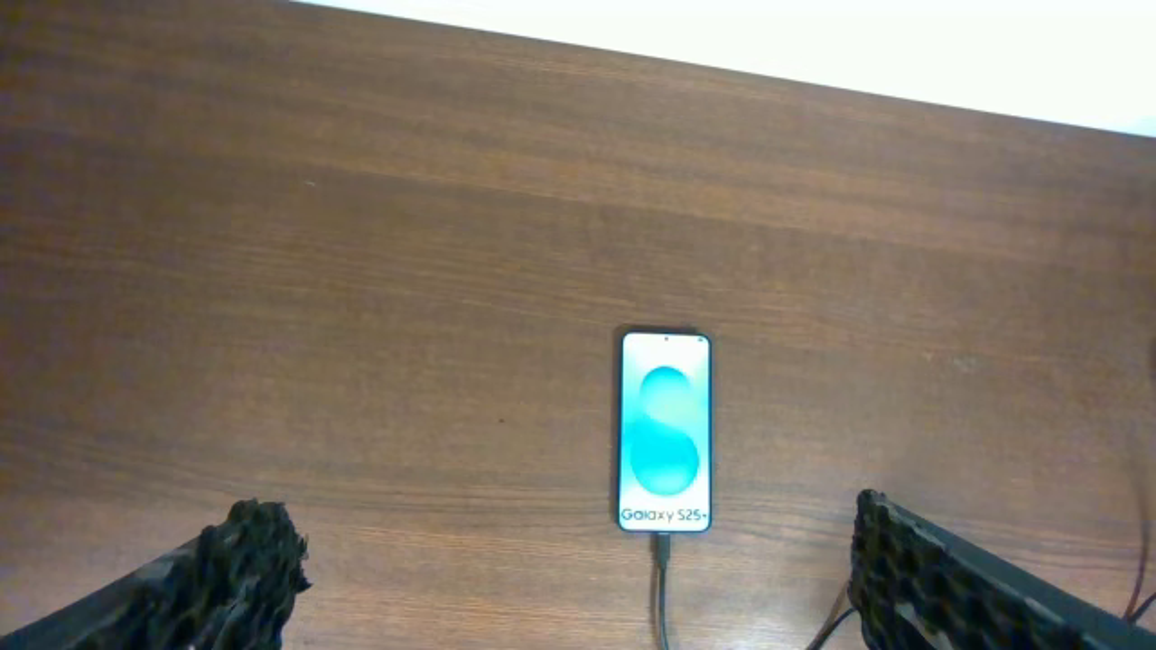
Determine the physical width of the phone. I need it in cm. Round it. Write numbers in words.
Seven centimetres.

Find the depth of the phone. I need it in cm. Round it. Write numbers in words.
Forty-eight centimetres.

what length is the phone
I need it in cm. Round it. Write numbers in words.
Sixteen centimetres.

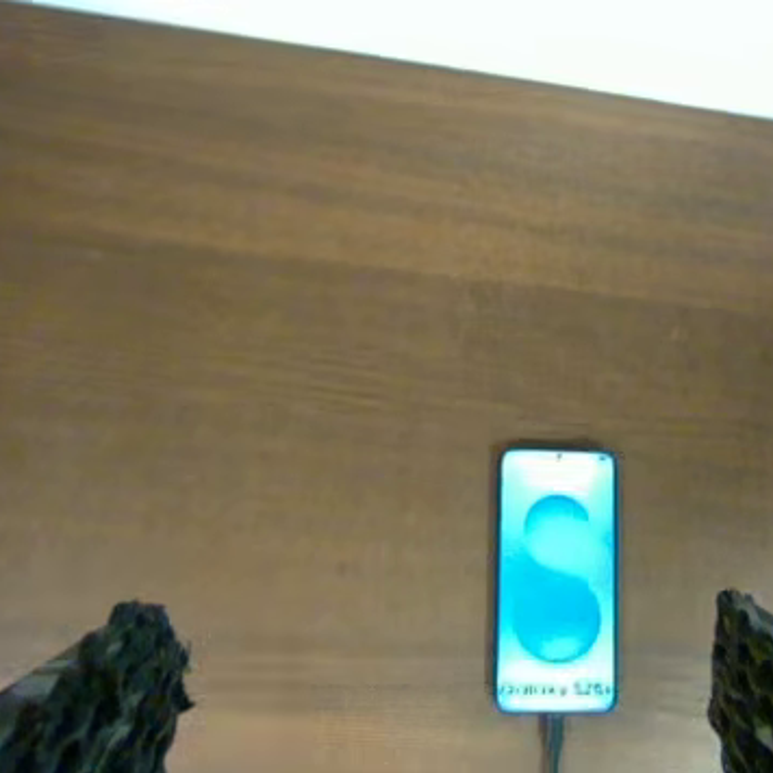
Find the depth of the phone. I need it in cm. Round it. Write numbers in words.
Forty-five centimetres.

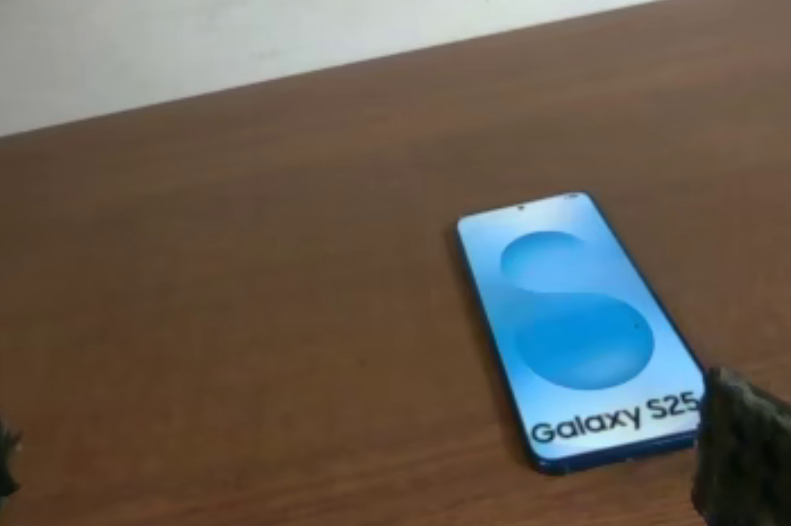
Find the depth of the phone. I need it in cm. Round it. Write numbers in words.
Thirty centimetres.

